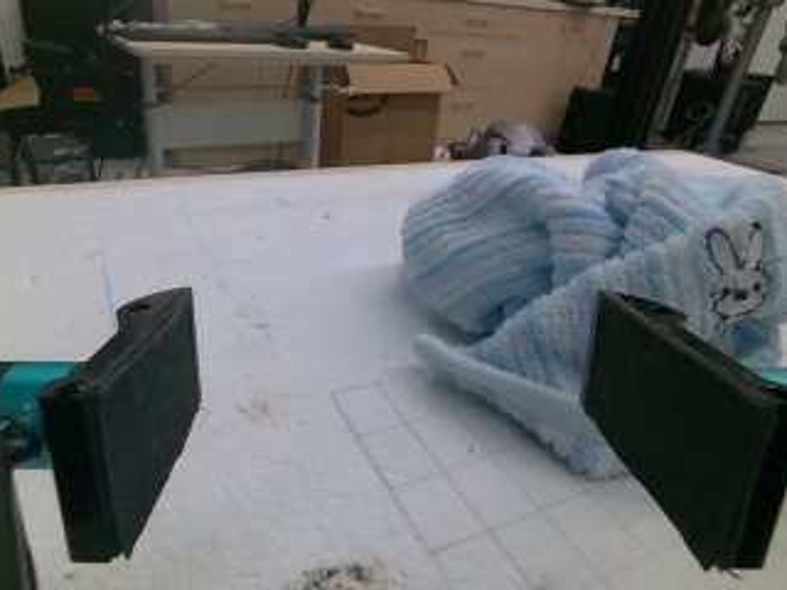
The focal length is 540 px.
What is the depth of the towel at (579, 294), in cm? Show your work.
Real span ~ 12.7 cm
Endpoints: (456, 382), (744, 177)
Span in pixels = sqrt((744 - 456)**2 + (382 - 177)**2) = 354 px
Distance = focal length * real span / span in pixels = 540 * 12.7 / 354 = 19.4 cm
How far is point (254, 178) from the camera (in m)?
0.431
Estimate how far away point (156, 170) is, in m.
1.820
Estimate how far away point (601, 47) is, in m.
3.003
